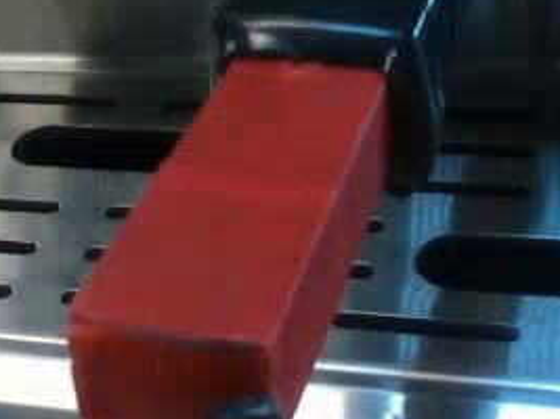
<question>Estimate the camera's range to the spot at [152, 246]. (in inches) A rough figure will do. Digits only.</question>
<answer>5</answer>
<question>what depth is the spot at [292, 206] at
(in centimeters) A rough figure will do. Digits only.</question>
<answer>13</answer>
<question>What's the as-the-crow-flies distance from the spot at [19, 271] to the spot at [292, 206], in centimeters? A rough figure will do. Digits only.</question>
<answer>17</answer>
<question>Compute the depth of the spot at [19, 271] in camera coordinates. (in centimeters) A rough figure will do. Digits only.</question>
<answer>29</answer>
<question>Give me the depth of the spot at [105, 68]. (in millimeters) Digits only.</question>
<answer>361</answer>
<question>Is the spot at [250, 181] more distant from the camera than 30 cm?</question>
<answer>Nope</answer>
